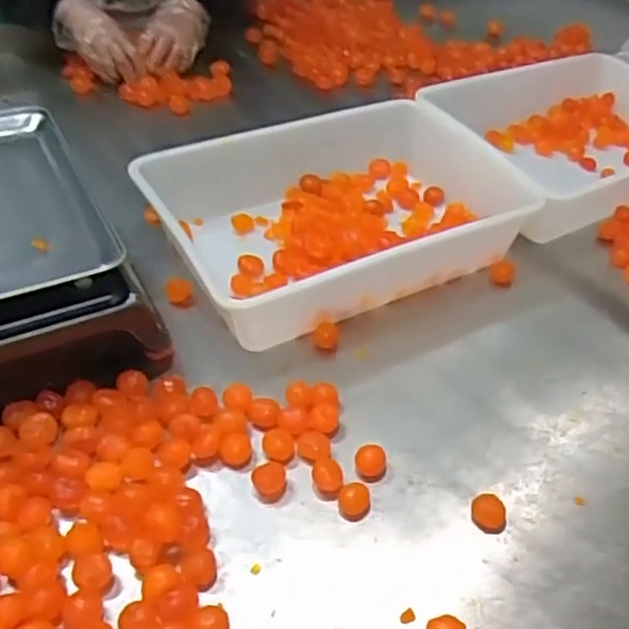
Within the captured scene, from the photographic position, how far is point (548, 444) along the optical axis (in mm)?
636

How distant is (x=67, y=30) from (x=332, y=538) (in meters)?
0.933

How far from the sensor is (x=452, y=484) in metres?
0.609

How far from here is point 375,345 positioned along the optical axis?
731mm

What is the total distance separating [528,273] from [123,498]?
0.534 meters

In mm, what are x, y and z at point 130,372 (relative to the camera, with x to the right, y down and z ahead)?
(-177, 59, 672)

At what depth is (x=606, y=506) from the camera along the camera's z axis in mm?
579

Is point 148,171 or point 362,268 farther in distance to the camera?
point 148,171

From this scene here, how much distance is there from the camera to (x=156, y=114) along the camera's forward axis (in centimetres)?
109.2

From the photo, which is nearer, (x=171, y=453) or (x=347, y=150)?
(x=171, y=453)

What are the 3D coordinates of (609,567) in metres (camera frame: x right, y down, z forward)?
(0.254, 0.218, 0.534)

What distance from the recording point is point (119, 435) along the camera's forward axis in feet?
2.028

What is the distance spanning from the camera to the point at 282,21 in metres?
1.341

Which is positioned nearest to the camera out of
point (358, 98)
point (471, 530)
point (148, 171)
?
point (471, 530)

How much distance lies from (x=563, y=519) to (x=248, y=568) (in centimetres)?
28.2

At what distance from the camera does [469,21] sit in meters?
1.429

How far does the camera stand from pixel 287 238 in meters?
0.847

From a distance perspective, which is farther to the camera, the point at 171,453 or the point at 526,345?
the point at 526,345

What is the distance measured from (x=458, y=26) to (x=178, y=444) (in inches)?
44.28

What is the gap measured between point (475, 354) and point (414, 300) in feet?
0.354

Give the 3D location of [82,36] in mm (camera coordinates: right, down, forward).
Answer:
(-353, -428, 1123)

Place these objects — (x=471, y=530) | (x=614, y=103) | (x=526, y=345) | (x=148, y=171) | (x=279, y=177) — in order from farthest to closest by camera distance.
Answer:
1. (x=614, y=103)
2. (x=279, y=177)
3. (x=148, y=171)
4. (x=526, y=345)
5. (x=471, y=530)

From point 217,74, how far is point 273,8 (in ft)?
0.956
